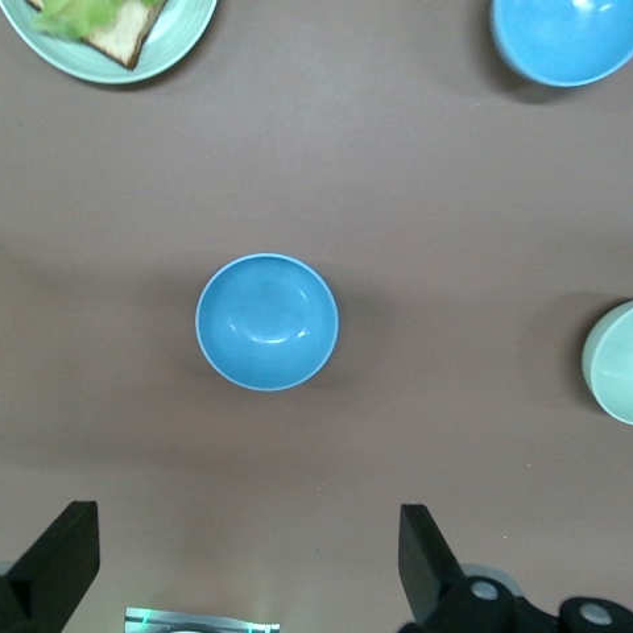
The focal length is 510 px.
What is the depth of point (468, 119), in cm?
47.9
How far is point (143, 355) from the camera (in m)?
0.544
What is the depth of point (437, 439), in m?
0.572
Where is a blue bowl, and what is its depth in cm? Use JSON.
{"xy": [267, 322], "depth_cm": 52.5}
